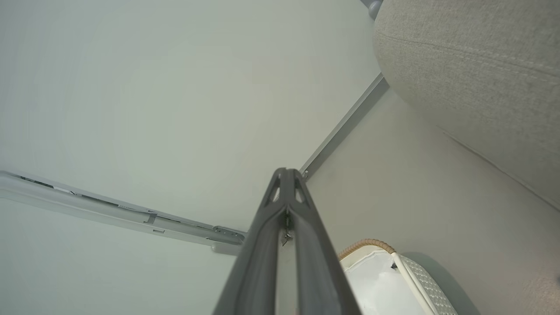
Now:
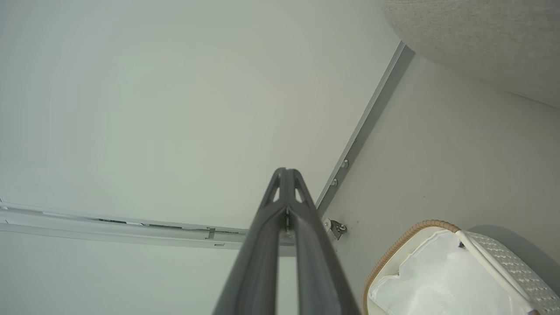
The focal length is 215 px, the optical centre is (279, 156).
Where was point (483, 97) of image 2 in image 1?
[434, 142]
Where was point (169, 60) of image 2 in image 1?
[152, 24]
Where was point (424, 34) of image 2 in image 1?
[403, 73]
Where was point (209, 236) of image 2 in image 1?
[149, 220]
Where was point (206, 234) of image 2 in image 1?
[146, 218]
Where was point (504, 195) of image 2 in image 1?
[435, 229]
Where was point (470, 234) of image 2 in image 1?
[403, 258]
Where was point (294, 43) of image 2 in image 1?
[284, 47]
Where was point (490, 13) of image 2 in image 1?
[463, 69]
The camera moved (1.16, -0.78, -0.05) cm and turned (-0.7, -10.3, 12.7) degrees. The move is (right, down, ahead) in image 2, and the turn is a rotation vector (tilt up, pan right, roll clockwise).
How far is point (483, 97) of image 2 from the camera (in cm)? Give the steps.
In image 1: (434, 142)
Lens distortion: too large to triangulate
Depth: about 43.5 cm
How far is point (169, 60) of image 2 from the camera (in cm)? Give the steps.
In image 1: (152, 24)
Lens distortion: small
With the camera's turn undone = (152, 24) rotated by (0.7, 10.3, -12.7) degrees = (176, 57)
Parallax in x = 176 - 169 = 7 px, too small to triangulate
Depth: about 55.2 cm
